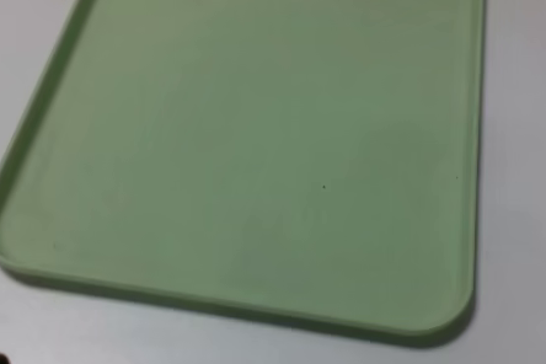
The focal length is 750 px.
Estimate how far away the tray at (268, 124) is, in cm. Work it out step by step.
True size ≈ 27.2 cm
Opposite edges: (26, 115), (480, 132)
Size in pixels = √((480 − 26)² + (132 − 115)²) = 454 px
Depth = focal length × true size ÷ size in pixels = 750 × 27.2 ÷ 454 = 44.9 cm
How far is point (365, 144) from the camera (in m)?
0.450
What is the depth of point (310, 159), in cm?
44.2
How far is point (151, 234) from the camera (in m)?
0.409
